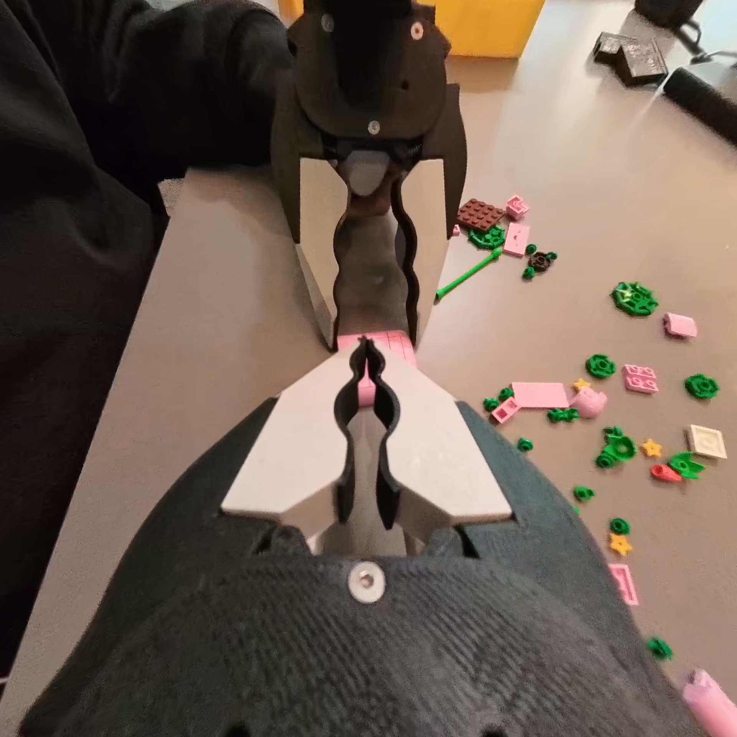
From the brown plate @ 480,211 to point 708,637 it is 28.4 centimeters.
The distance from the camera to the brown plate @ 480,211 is 25.4 centimeters.
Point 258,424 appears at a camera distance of 8.6 centimeters.
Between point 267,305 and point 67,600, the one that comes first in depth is point 67,600.
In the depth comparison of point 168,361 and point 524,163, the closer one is point 168,361.
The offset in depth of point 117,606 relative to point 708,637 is -9.3 centimeters.
